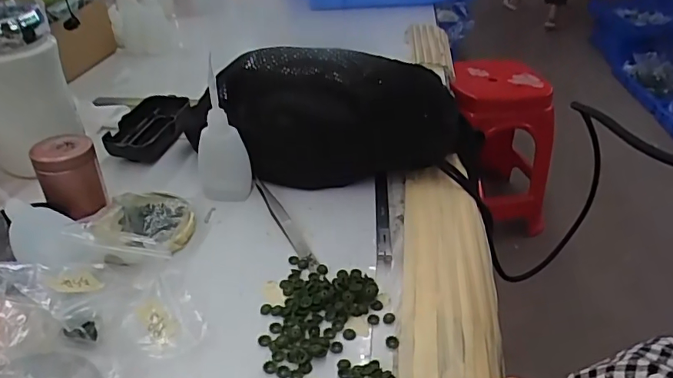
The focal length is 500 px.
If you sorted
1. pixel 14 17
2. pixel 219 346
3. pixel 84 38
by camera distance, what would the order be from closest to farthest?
1. pixel 219 346
2. pixel 14 17
3. pixel 84 38

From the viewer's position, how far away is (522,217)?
5.159ft

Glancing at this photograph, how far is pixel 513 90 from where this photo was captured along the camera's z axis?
1491mm

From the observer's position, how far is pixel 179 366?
0.973 ft

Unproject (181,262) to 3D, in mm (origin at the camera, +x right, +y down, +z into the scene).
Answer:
(-115, 54, 373)

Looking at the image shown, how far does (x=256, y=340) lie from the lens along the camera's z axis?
0.317 m

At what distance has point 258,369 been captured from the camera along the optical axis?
30.1 cm

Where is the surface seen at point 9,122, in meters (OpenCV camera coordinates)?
(-0.283, -0.057, 0.435)

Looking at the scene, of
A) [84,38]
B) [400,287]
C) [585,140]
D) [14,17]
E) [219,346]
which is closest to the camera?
[219,346]

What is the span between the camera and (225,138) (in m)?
0.422

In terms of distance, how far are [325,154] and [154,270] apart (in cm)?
17.7

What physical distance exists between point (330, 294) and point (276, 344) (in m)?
0.049

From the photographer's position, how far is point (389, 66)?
42.6 centimetres

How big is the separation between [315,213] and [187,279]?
12.5 cm

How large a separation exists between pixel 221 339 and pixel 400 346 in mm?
111

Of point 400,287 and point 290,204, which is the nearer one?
point 400,287

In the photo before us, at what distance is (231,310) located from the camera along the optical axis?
335 mm

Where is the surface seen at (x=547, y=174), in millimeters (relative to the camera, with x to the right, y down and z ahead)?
(637, -45, 1520)

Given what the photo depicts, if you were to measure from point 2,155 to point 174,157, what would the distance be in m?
0.150

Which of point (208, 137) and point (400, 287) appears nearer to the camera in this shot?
point (400, 287)

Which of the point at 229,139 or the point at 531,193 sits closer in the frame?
the point at 229,139

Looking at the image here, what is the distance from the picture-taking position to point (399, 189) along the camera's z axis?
0.453m

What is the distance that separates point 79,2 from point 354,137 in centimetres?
44.4
